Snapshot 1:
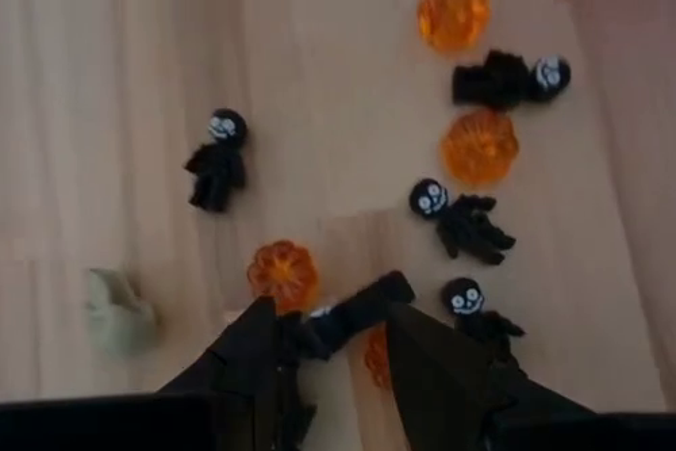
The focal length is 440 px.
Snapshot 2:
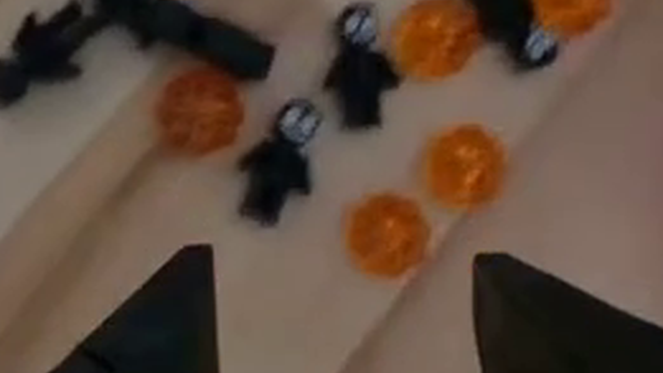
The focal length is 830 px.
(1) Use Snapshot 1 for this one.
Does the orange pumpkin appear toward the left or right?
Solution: right
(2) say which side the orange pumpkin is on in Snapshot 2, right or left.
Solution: left
